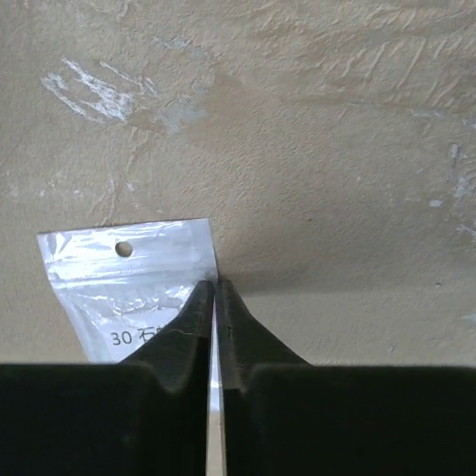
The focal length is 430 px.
tool tip to the white packet at pixel (125, 272)	3.2 cm
